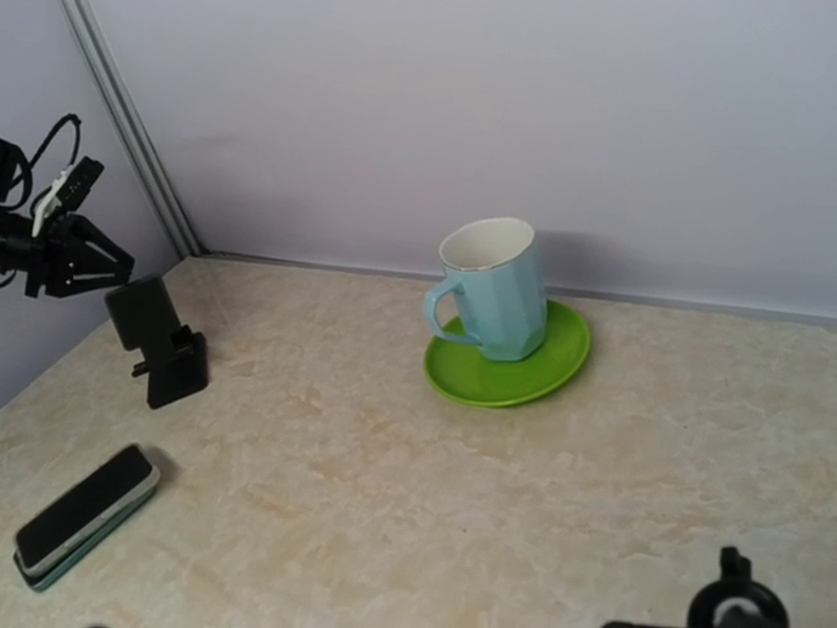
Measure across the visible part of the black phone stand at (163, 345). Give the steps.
Real span ≈ 13.5 cm
Edges: (137, 280), (184, 395)
Span in pixels = √((184 − 137)² + (395 − 280)²) = 124 px
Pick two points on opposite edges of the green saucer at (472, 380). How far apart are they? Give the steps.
Real span ≈ 14.5 cm
Edges: (432, 385), (590, 335)
Span in pixels = √((590 − 432)² + (385 − 335)²) = 166 px
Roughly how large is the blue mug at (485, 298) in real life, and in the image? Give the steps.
Real span ≈ 12.0 cm
Edges: (485, 220), (485, 356)
Span in pixels = 356 − 220 = 136 px
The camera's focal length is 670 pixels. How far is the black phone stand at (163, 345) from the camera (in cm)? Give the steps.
Depth = focal length × real span / span in pixels = 670 × 13.5 / 124 = 72.9 cm
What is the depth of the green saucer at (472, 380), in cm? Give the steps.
Depth = focal length × real span / span in pixels = 670 × 14.5 / 166 = 58.5 cm
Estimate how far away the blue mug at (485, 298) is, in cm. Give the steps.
Depth = focal length × real span / span in pixels = 670 × 12.0 / 136 = 59.1 cm
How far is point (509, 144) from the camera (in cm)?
63.1
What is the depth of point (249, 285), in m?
0.88
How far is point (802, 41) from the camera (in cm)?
42.9
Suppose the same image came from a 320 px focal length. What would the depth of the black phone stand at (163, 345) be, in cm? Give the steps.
Depth = focal length × real span / span in pixels = 320 × 13.5 / 124 = 34.8 cm
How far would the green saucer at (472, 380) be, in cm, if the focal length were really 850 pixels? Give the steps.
Depth = focal length × real span / span in pixels = 850 × 14.5 / 166 = 74.2 cm
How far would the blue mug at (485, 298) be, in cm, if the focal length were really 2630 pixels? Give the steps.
Depth = focal length × real span / span in pixels = 2630 × 12.0 / 136 = 232.1 cm
